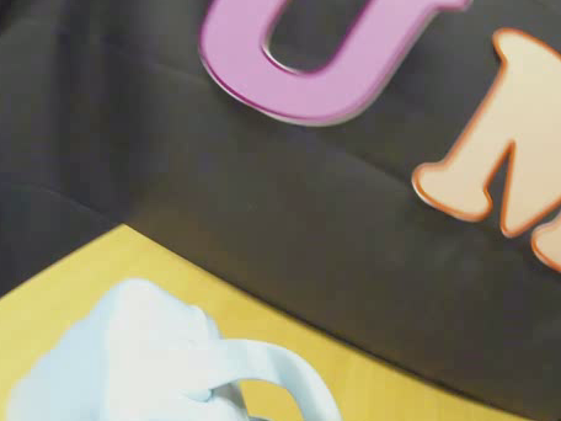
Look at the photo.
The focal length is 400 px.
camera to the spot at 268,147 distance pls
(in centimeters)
52.9 centimeters
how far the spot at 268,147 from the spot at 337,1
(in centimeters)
23.9 centimeters
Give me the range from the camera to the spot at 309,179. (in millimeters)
528 millimeters
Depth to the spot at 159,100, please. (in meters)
0.556 meters
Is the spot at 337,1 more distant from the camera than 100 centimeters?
no
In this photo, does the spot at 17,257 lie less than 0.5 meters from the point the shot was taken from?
no
